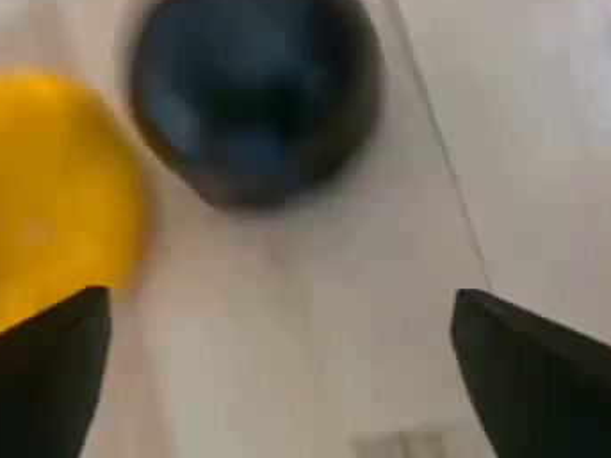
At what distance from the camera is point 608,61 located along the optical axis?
133mm

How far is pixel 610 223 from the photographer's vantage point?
134 mm

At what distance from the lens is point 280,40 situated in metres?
0.106

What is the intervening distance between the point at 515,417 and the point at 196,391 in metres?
0.093

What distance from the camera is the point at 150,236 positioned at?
0.534ft

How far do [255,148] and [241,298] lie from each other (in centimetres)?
5.6

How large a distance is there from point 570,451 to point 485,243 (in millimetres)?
65

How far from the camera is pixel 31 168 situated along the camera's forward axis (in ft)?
0.418

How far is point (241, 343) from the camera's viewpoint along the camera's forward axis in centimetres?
15.7

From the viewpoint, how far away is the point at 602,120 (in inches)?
5.27

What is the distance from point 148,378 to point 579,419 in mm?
118

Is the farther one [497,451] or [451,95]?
[451,95]

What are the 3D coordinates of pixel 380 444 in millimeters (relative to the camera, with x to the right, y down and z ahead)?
(18, 53, 148)

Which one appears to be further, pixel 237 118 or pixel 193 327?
pixel 193 327

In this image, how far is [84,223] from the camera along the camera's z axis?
141mm

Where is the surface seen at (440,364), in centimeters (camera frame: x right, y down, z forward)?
(3.1, 3.2, 14.4)

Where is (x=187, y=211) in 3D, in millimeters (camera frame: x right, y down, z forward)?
(-33, -5, 160)

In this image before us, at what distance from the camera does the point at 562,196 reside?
13.6 centimetres

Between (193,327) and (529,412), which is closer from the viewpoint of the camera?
(529,412)

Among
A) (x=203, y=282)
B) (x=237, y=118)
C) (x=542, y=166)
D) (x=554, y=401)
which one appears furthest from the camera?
(x=203, y=282)

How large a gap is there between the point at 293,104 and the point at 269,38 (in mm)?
13

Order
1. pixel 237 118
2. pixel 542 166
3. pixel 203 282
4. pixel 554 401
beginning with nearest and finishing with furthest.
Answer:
pixel 554 401 < pixel 237 118 < pixel 542 166 < pixel 203 282

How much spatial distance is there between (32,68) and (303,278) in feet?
0.351
